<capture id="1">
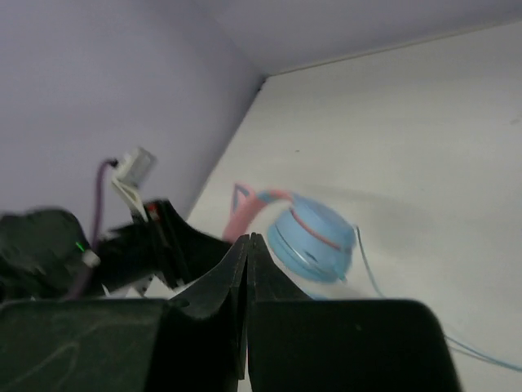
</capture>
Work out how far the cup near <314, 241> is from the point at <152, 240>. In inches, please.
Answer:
6.7 inches
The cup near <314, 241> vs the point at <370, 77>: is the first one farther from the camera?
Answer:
no
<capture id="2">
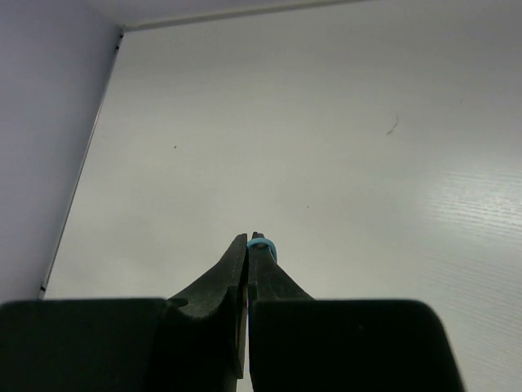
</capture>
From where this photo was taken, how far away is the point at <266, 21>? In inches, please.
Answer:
21.0 inches
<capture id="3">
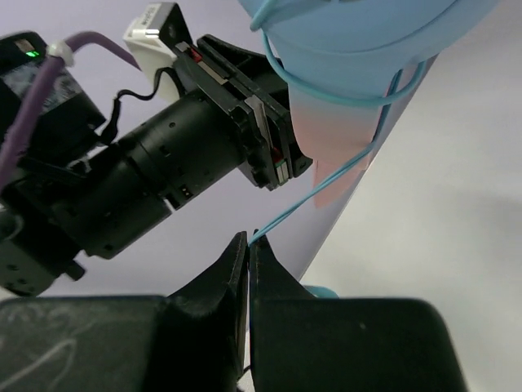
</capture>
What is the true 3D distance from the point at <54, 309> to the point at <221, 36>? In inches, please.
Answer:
25.5 inches
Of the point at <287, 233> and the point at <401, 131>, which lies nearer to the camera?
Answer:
the point at <401, 131>
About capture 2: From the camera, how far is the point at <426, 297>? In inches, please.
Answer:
13.6 inches
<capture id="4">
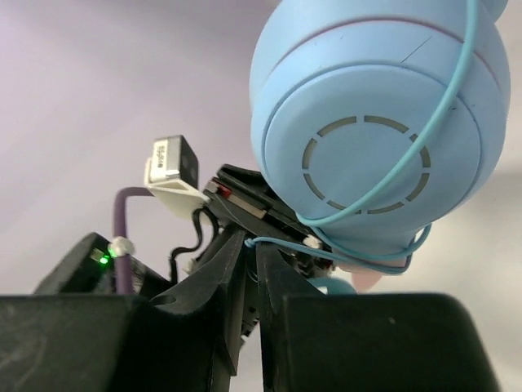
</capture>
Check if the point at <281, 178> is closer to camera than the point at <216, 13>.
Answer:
yes
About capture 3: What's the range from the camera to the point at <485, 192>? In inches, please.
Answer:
13.7 inches
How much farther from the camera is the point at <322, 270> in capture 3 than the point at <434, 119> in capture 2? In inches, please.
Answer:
7.8 inches
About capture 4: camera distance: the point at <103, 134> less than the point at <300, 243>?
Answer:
no
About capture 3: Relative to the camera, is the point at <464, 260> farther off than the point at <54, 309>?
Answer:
yes
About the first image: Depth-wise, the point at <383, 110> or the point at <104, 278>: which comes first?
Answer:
the point at <104, 278>
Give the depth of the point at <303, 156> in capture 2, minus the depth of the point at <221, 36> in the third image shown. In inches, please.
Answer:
-5.8 inches
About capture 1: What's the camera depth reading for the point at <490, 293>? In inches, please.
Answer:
13.4 inches
